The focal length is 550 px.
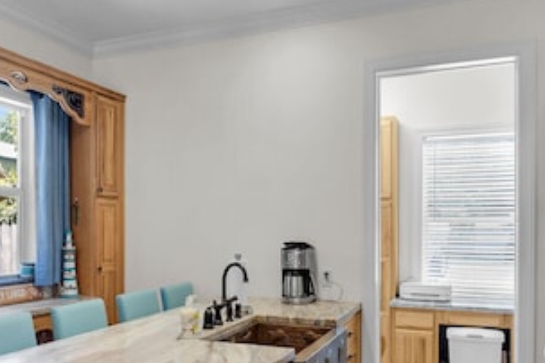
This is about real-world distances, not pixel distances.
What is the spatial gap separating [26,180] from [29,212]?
0.24 meters

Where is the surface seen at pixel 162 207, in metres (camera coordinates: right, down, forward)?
(-0.87, 0.21, 4.27)

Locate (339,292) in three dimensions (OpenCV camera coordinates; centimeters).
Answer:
(45, 76, 372)

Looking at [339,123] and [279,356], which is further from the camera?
[339,123]

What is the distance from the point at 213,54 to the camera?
421cm

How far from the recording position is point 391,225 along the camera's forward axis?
5142 mm

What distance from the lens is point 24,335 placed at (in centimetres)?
249

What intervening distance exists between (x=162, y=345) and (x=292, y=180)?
192 centimetres

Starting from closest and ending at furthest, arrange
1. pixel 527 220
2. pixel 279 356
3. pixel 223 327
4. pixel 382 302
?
pixel 279 356 < pixel 223 327 < pixel 527 220 < pixel 382 302

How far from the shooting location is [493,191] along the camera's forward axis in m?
5.03

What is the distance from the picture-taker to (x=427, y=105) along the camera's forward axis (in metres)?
5.24

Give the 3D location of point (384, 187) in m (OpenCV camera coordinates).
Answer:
(1.01, 0.07, 5.15)

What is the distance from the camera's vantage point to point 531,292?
3.31m

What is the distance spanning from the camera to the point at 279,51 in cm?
402

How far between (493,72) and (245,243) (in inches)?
108

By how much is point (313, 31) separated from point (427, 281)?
8.52 ft

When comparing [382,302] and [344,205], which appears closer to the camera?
[344,205]

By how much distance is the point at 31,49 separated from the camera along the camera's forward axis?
3951mm

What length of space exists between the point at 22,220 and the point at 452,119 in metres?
3.77

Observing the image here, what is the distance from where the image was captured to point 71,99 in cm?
393

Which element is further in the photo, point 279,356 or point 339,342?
point 339,342

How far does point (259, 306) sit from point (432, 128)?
2.65 metres

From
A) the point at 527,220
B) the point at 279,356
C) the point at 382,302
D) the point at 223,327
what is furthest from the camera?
the point at 382,302
